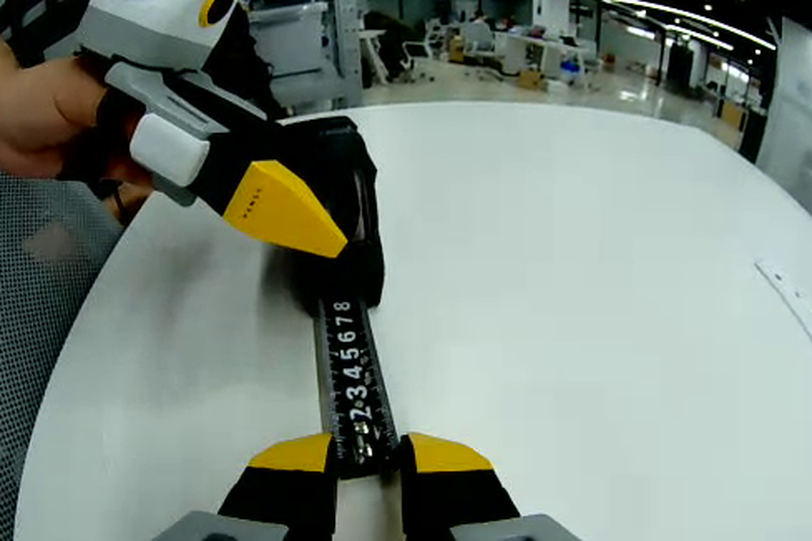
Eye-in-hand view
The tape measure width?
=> 2.5 centimetres
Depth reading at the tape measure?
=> 11.3 centimetres
